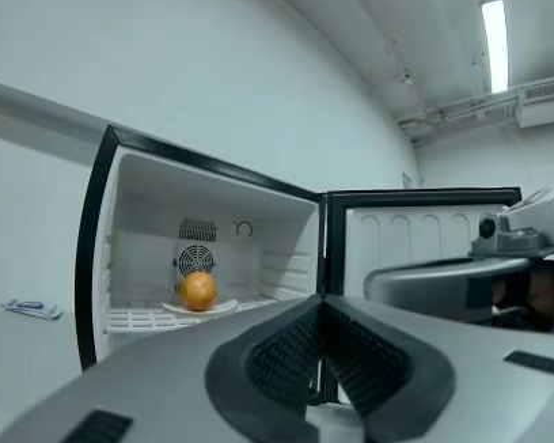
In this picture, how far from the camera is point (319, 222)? ~45.8 cm.
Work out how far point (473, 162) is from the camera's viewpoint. ~218.9 cm.
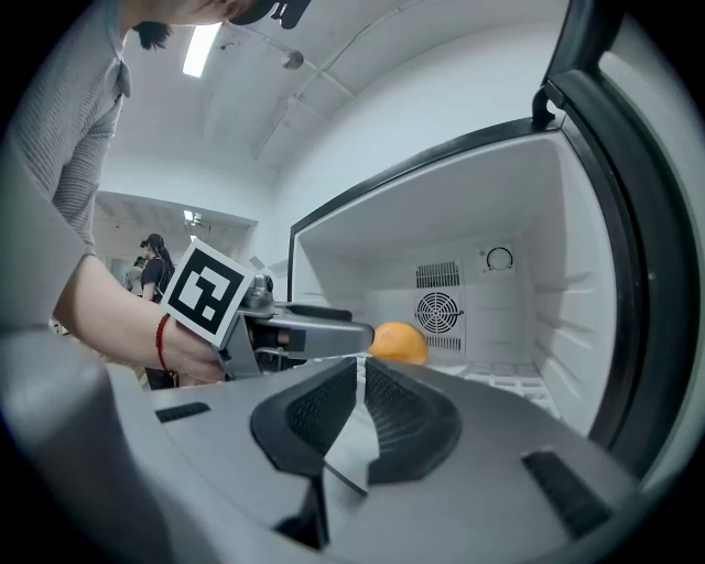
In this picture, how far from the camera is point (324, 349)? ~13.3 cm.
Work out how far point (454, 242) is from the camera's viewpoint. ~29.7 cm.
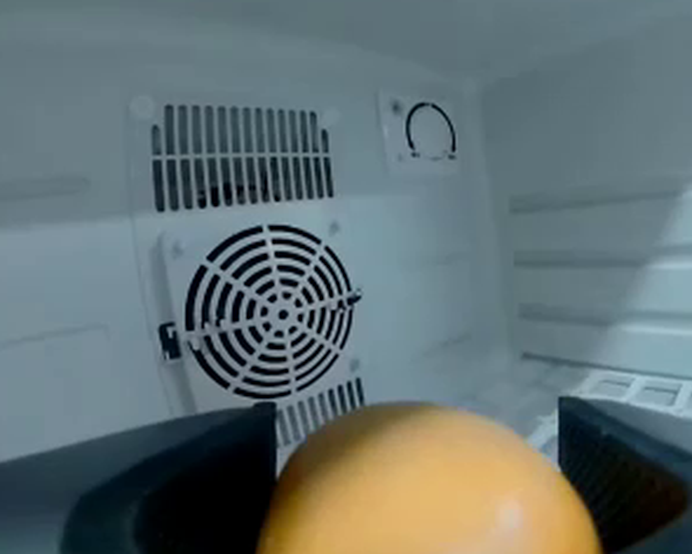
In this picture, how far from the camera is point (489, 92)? ~22.3 cm.
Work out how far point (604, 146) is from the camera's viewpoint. ~16.7 cm.
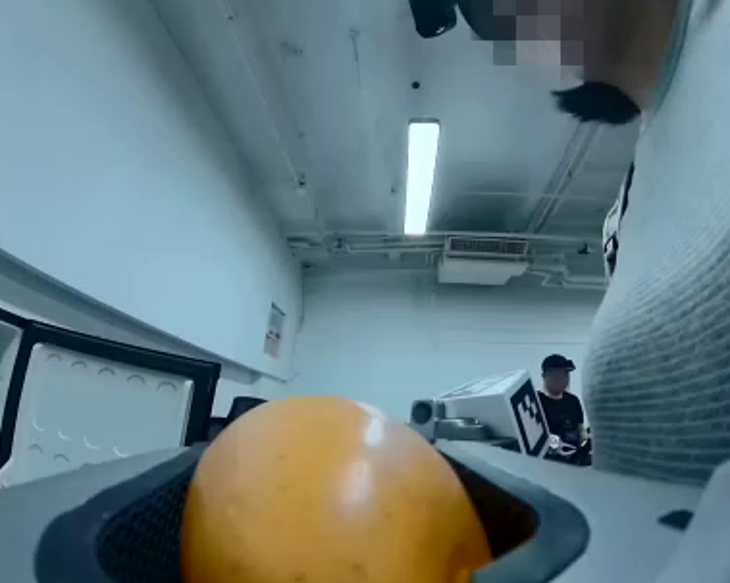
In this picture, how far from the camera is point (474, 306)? ~361.8 cm.
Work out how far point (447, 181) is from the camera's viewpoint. ~278.1 cm.
